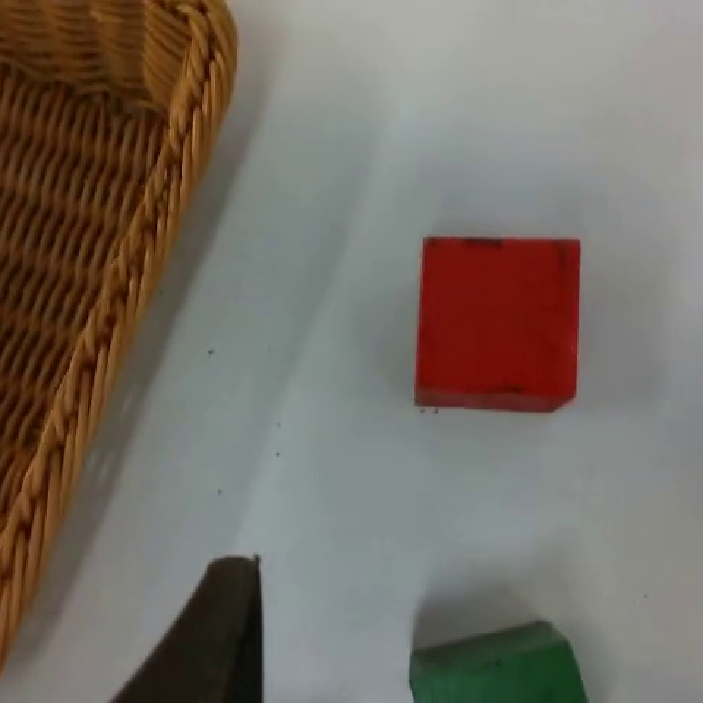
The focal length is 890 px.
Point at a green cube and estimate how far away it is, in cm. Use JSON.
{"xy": [523, 665], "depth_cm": 26.2}
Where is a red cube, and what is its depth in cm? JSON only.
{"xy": [500, 299], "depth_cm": 28.2}
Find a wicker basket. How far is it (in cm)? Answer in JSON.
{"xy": [22, 142], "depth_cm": 35.6}
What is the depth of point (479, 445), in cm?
32.4
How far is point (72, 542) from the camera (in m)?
0.337
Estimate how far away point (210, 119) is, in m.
0.293
